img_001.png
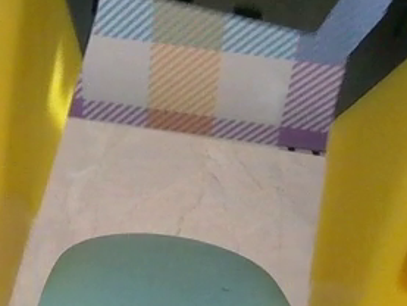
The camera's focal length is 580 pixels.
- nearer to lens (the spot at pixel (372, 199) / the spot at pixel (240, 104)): The spot at pixel (372, 199)
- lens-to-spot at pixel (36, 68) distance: 8.9 cm
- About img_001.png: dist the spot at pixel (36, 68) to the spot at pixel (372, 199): 5.6 cm
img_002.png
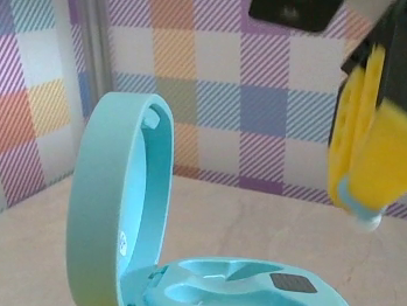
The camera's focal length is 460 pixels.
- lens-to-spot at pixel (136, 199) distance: 10.5 cm
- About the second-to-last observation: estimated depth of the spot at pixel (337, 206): 10.8 cm
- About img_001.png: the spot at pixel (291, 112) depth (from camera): 75.3 cm
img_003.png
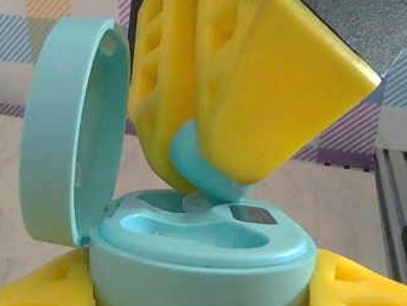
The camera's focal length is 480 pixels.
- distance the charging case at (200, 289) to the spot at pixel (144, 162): 64.6 cm
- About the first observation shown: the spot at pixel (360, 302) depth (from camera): 8.4 cm
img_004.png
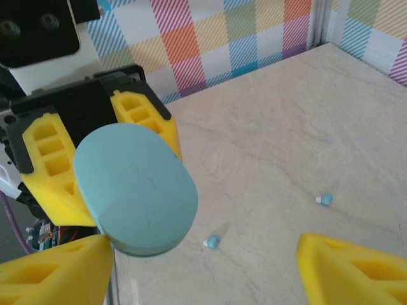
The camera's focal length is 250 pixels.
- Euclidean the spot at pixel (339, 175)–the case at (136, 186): 45.4 cm
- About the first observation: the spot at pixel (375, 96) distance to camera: 10.6 cm
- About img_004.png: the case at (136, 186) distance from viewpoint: 9.7 cm
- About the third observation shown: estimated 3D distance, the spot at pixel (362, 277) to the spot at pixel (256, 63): 4.2 cm
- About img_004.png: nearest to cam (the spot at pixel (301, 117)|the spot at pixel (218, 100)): The spot at pixel (301, 117)
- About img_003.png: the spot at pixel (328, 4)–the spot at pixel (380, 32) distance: 1.8 cm
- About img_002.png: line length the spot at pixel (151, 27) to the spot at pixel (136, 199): 79.3 cm
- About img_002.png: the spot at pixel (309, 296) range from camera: 8.0 cm
